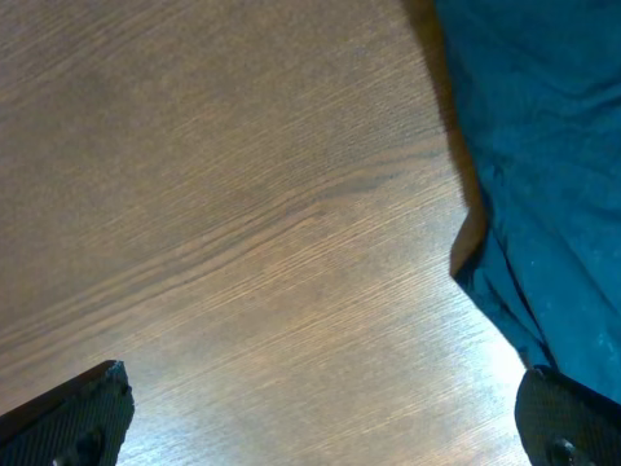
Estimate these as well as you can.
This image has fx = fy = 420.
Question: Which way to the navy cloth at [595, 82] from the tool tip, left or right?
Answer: Right, as far as I can tell.

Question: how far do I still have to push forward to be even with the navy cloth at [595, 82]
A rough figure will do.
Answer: Still 8 in.

